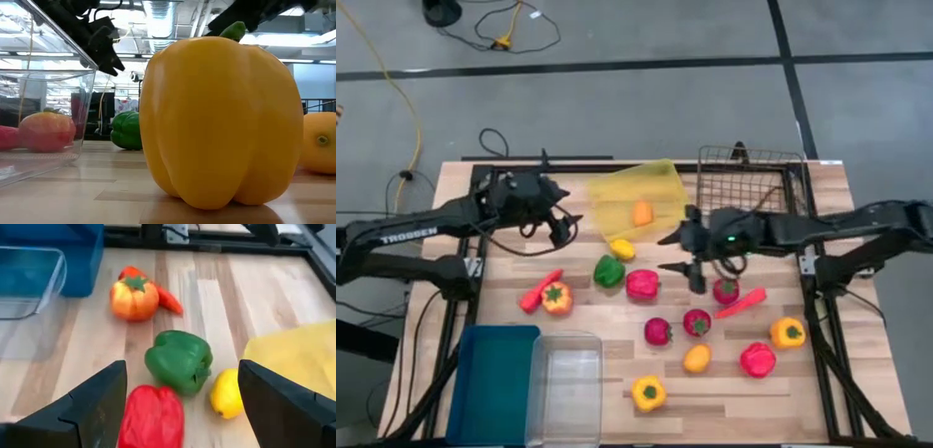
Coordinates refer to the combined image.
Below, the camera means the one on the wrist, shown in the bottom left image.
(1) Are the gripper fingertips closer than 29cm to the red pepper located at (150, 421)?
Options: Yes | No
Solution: Yes
